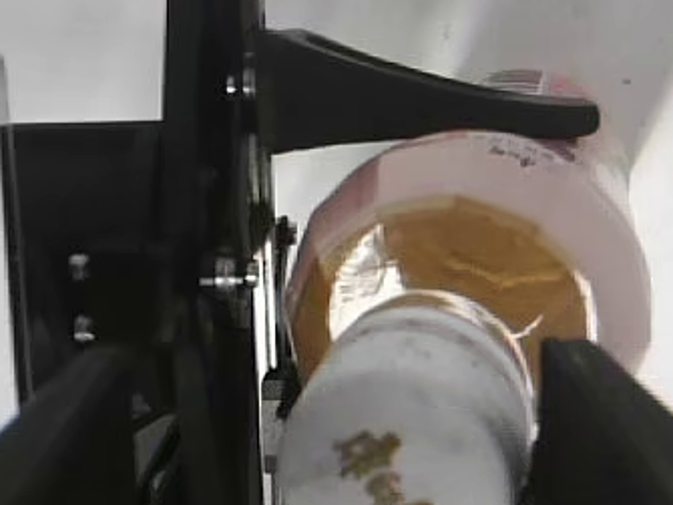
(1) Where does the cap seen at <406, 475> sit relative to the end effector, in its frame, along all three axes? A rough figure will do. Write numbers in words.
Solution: One centimetre to the right, zero centimetres down, one centimetre back.
